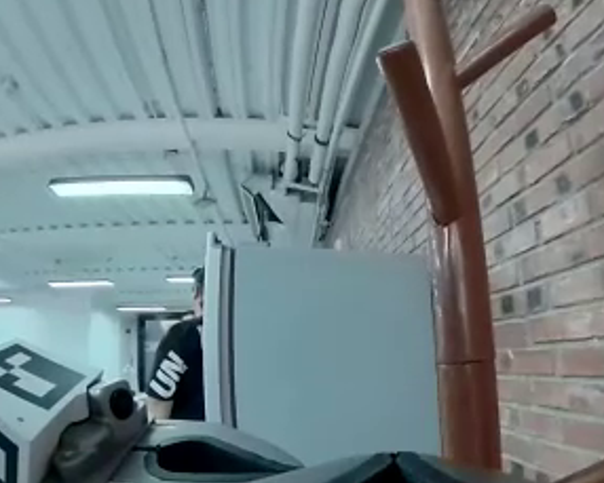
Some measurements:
[request] So which is further, the spot at <155, 184> or the spot at <404, 437>?
[reply] The spot at <155, 184>.
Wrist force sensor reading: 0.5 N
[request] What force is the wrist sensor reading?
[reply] 0.5 N
[request] What's the z-distance of the pole near <446, 199> from the camera?
[reply] 15.2cm.
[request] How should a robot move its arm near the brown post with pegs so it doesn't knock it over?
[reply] Slowly, keeping clear of the pegs.
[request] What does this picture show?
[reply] A room seen from a low angle, with a brown post with pegs by a brick wall, a large pale boxy object, a person in a dark shirt partly hidden behind it, and lights and pipes on a white ceiling.
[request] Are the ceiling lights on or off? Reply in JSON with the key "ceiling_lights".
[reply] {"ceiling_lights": "on"}
